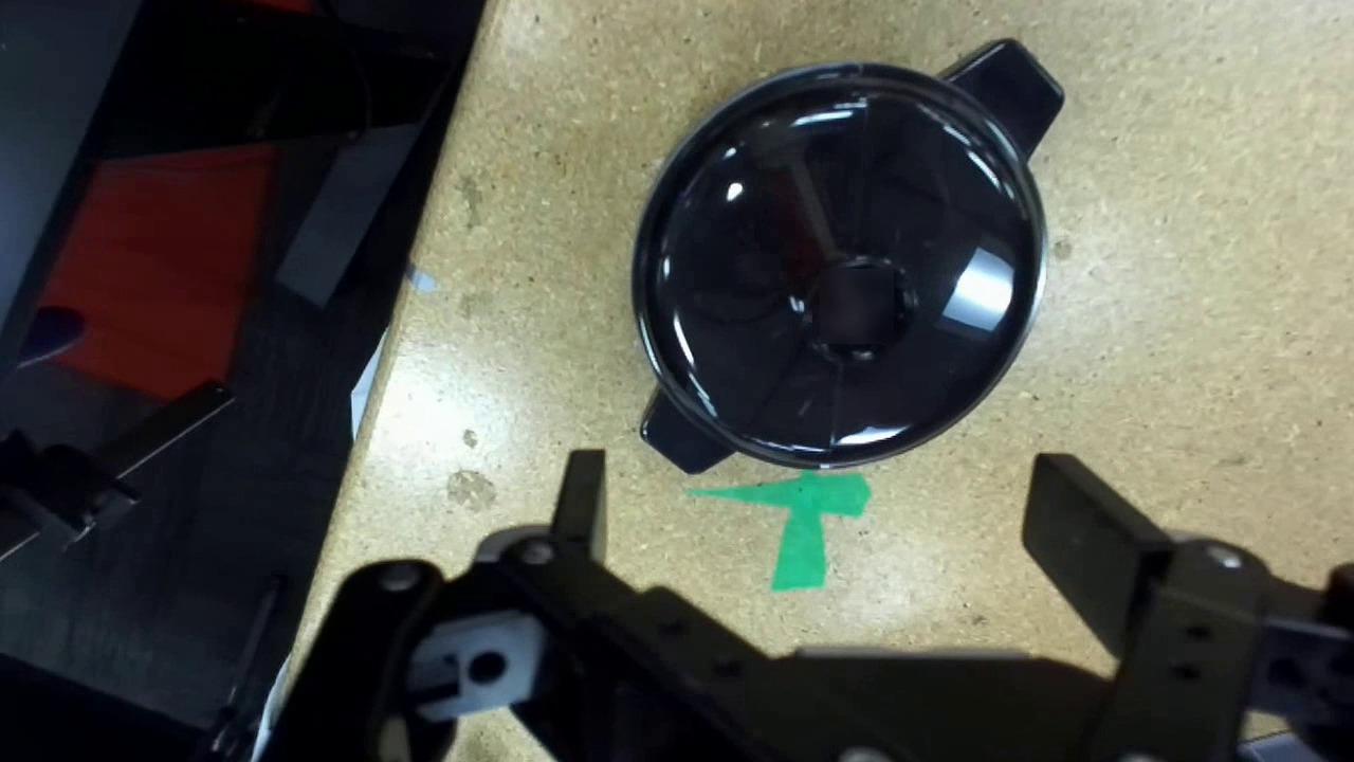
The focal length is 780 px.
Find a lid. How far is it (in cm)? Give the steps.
Pixel: (839, 247)
Edge pixels: (635, 264), (1042, 264)
Size in pixels = 1042 - 635 = 407 px
True size ≈ 11.7 cm
Distance = focal length · true size / size in pixels = 780 · 11.7 / 407 = 22.4 cm
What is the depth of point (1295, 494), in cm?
34.2
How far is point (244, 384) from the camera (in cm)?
112.5
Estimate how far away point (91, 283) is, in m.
1.061
